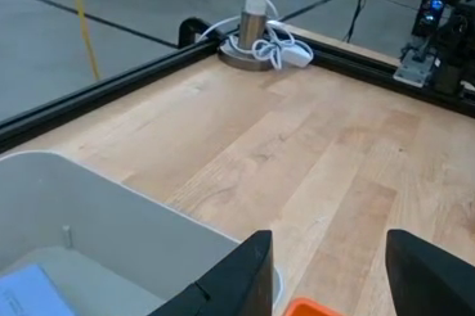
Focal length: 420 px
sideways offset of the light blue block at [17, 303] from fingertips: 16.7 cm to the left.
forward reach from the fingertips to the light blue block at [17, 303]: 10.0 cm.
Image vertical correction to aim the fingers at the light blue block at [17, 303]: Down.
